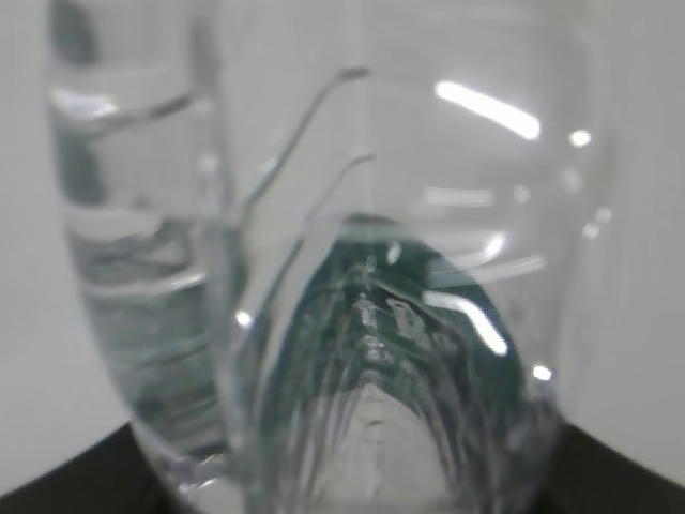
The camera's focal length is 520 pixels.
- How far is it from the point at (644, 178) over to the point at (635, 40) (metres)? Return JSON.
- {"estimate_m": 0.081}
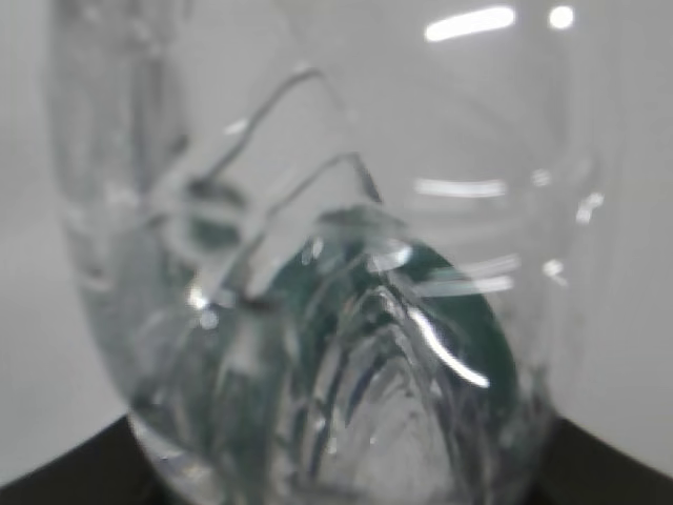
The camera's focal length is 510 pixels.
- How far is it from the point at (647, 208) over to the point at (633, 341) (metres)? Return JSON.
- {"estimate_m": 0.071}
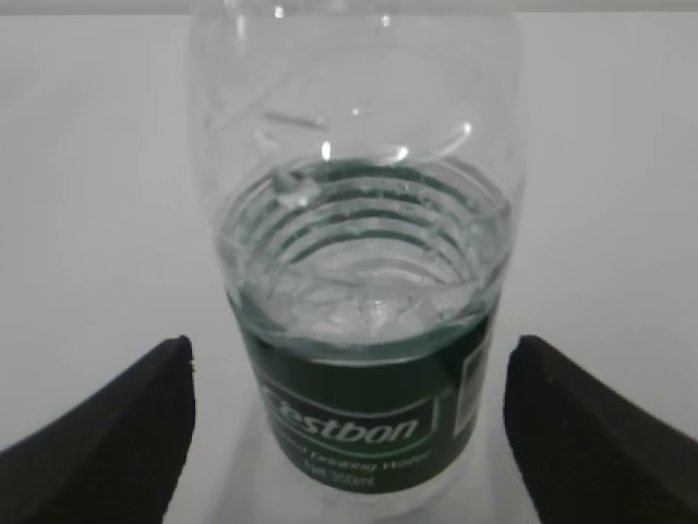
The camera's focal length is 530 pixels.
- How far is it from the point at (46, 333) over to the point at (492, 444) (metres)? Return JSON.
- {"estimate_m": 0.160}
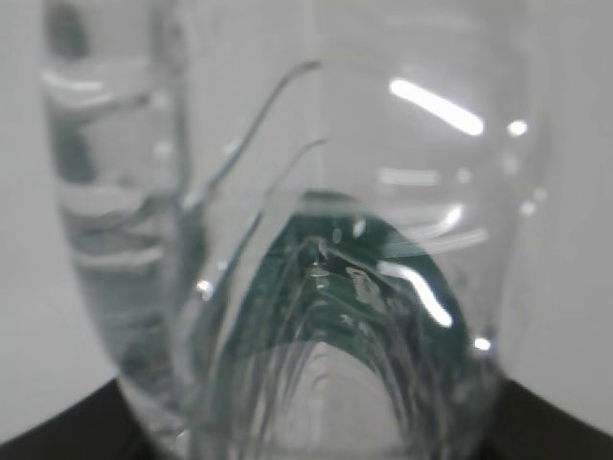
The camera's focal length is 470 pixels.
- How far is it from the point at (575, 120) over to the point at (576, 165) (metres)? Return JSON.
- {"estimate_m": 0.029}
